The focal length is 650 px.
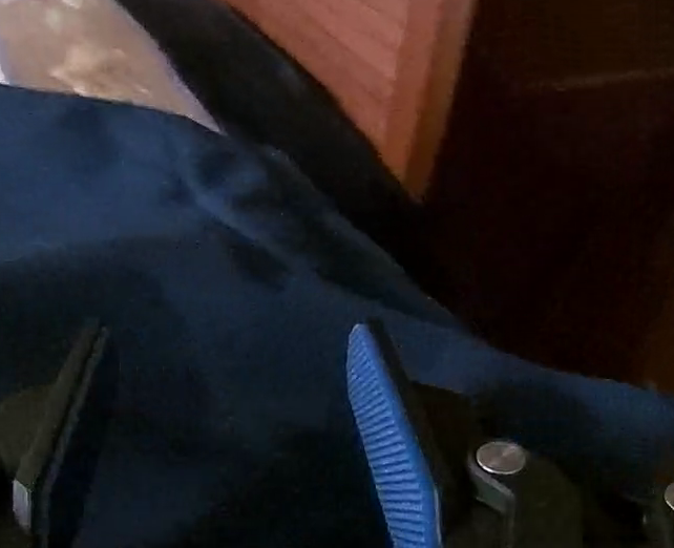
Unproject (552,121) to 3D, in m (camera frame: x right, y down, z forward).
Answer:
(0.188, -0.124, 0.522)

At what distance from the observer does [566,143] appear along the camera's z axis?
553 mm

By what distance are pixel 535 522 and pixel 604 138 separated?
0.589 meters

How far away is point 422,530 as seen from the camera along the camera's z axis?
0.260 feet

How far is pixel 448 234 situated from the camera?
1.777 ft

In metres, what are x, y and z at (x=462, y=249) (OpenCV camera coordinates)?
(0.112, -0.020, 0.566)

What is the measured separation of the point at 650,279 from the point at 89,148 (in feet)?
2.859

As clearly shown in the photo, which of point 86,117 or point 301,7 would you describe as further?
point 301,7

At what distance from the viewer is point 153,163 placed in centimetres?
25.0

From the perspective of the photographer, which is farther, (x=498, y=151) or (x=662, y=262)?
(x=662, y=262)

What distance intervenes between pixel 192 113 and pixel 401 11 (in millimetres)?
192

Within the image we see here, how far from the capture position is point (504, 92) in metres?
0.464

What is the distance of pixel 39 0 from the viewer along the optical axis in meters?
0.649

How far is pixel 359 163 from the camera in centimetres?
49.5

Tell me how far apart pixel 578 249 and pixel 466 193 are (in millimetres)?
258

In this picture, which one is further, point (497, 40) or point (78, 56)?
point (78, 56)

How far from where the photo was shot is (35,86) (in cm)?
53.2
